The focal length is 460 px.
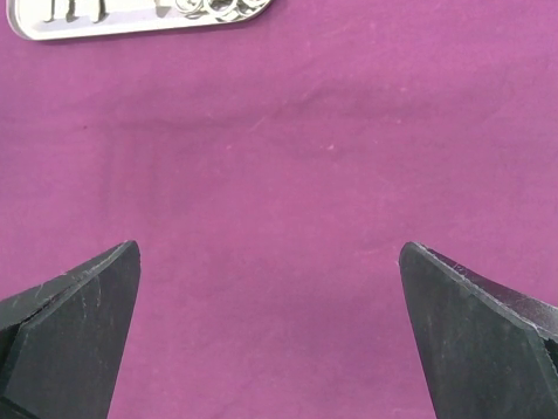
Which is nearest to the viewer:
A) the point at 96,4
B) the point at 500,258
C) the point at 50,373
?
the point at 50,373

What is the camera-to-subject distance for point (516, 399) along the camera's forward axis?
8.0cm

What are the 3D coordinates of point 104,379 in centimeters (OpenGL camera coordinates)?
(-4.5, -4.4, -11.9)

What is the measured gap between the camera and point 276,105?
1.021 feet

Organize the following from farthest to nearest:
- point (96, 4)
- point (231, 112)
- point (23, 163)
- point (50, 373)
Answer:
1. point (23, 163)
2. point (96, 4)
3. point (231, 112)
4. point (50, 373)

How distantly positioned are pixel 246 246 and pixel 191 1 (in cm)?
18.0

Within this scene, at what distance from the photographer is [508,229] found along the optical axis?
0.266 metres

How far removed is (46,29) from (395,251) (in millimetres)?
326

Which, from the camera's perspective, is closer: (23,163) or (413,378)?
(413,378)

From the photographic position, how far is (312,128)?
11.93 inches

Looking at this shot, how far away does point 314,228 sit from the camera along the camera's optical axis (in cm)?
30.3

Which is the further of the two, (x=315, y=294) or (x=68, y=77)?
(x=68, y=77)

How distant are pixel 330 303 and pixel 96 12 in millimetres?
284

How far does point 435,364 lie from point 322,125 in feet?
0.675

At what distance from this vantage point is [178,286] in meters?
0.335

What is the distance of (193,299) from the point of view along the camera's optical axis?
331mm

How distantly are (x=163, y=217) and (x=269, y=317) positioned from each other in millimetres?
107

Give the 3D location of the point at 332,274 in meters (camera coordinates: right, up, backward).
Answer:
(0.035, -0.042, -0.299)

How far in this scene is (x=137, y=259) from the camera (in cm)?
14.8

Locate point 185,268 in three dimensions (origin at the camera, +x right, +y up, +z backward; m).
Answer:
(-0.068, -0.043, -0.334)

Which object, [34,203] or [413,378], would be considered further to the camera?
[34,203]

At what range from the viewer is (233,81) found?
1.053 ft

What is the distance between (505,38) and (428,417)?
0.757 ft
